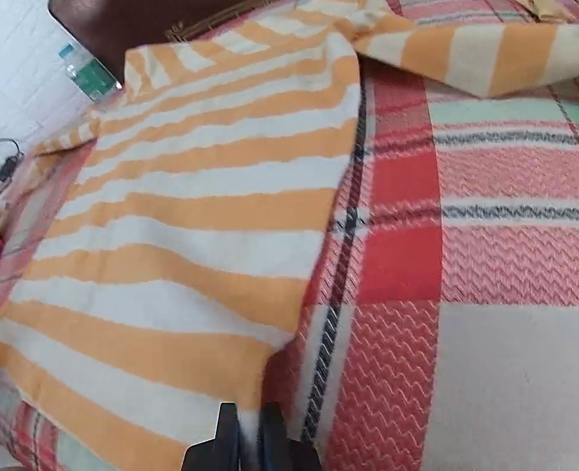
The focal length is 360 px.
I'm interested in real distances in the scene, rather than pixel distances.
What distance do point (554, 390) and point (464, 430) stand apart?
0.106 ft

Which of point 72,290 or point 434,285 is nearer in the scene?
point 434,285

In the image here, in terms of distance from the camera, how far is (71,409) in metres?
0.163

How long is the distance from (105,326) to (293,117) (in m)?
0.172

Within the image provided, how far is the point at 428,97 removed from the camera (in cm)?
19.1

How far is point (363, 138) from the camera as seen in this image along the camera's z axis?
19.3 centimetres

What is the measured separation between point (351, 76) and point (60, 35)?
0.648 m

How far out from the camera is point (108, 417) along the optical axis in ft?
0.483

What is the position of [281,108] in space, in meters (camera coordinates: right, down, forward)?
(-0.004, -0.087, 0.237)

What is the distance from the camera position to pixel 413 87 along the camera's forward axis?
20.3cm

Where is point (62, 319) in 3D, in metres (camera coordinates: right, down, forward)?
(-0.162, 0.053, 0.217)

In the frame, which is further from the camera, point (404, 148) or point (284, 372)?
point (404, 148)

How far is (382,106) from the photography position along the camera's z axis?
205 millimetres

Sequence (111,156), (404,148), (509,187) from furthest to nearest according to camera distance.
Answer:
(111,156)
(404,148)
(509,187)

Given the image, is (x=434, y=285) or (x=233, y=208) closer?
(x=434, y=285)

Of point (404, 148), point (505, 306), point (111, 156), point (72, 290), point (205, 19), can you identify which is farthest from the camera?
point (205, 19)

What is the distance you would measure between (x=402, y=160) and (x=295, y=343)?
0.102 m

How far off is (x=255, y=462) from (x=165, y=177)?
212 mm

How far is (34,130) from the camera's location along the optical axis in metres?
0.758

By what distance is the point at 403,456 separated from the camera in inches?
3.59

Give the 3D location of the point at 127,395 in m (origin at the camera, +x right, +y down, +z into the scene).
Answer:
(-0.078, 0.075, 0.149)

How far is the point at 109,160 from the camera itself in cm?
34.2

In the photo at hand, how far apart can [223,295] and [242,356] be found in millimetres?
38
